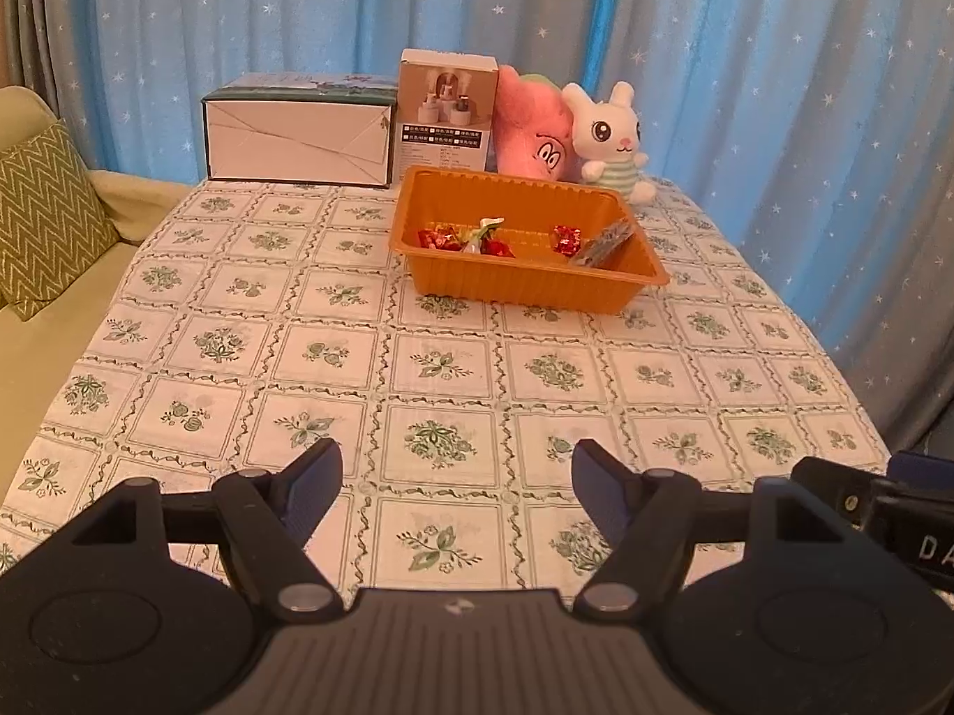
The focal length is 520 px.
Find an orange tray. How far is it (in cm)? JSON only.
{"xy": [435, 197], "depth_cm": 64.0}
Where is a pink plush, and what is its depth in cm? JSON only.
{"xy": [532, 124], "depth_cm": 71.5}
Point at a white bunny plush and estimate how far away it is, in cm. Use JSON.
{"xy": [605, 128], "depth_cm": 68.2}
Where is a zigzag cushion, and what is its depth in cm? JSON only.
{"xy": [31, 209], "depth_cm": 87.8}
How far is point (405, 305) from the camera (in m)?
0.519
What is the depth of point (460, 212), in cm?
64.9
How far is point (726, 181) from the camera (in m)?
0.952
